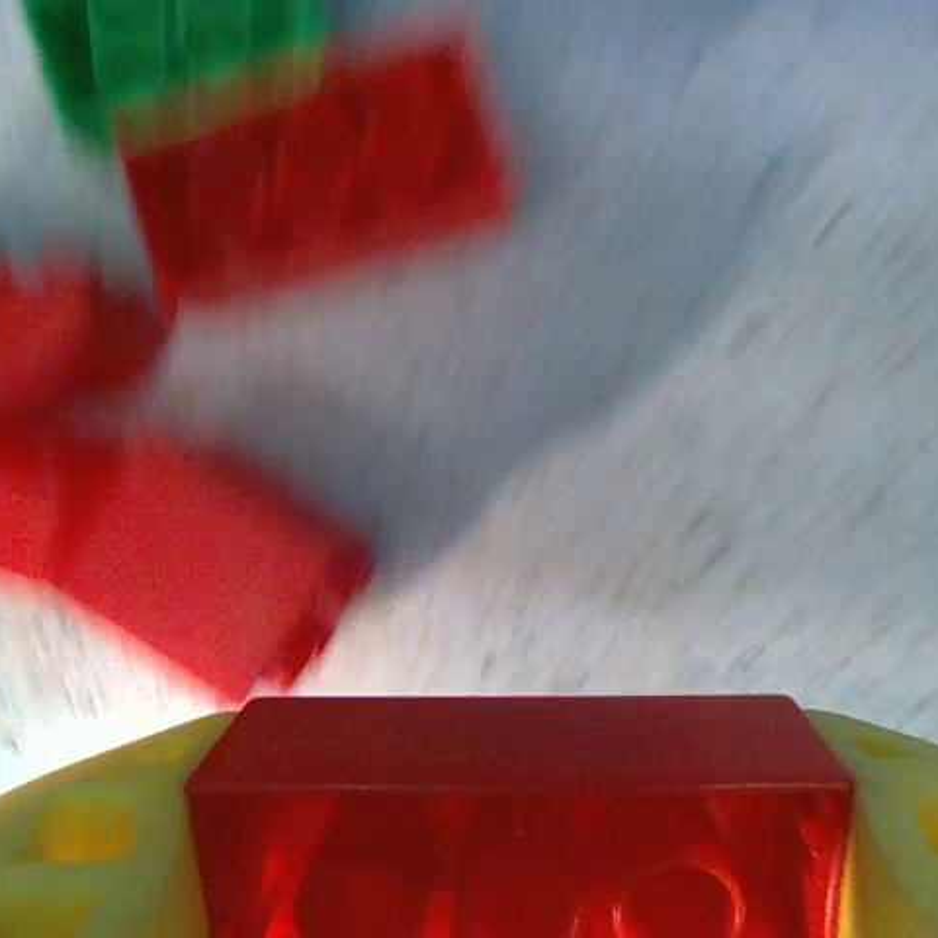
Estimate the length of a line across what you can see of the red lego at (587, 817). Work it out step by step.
True size: about 6.5 cm
Edge pixels: (192, 817), (849, 817)
Size in pixels = 849 - 192 = 657 px
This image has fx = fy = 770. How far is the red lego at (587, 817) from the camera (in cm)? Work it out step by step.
Distance = focal length * true size / size in pixels = 770 * 6.5 / 657 = 7.6 cm
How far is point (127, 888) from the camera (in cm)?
6.3
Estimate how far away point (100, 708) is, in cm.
16.0
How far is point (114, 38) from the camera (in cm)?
13.3
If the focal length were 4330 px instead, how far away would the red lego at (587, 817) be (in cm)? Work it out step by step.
Distance = focal length * true size / size in pixels = 4330 * 6.5 / 657 = 42.8 cm
